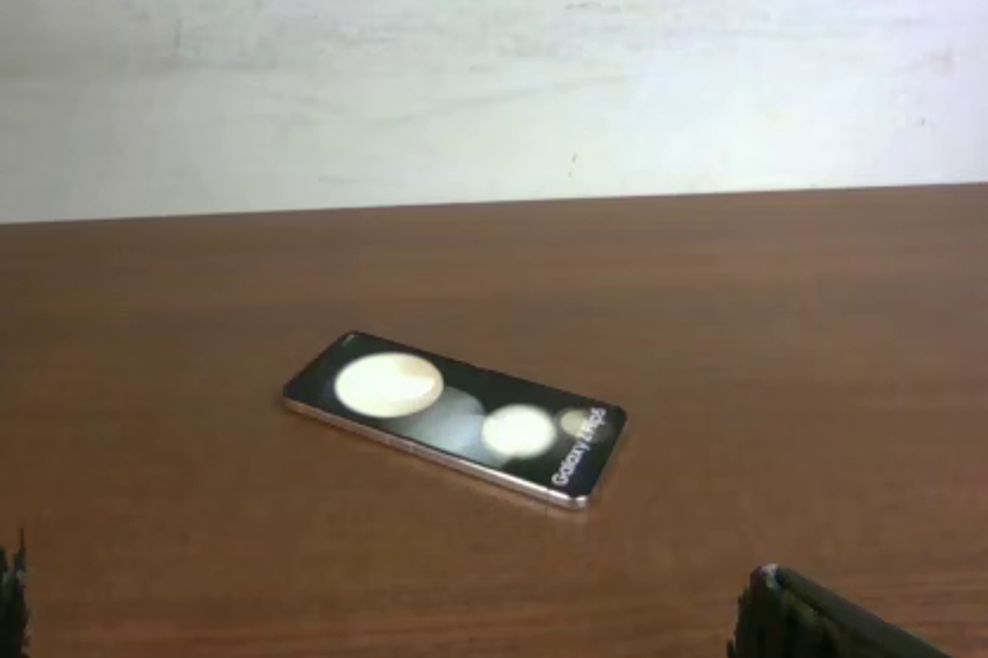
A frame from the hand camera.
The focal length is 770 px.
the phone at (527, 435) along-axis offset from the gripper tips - 9 in
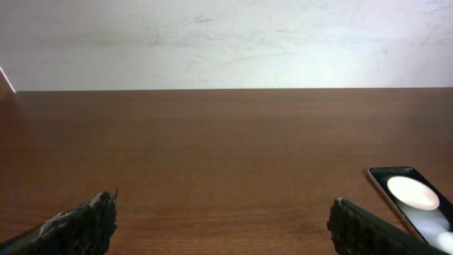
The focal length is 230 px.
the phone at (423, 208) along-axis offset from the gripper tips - 6 in
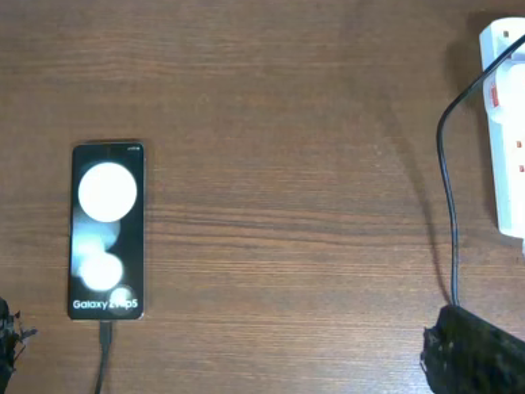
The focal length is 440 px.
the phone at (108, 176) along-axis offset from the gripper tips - 12 in
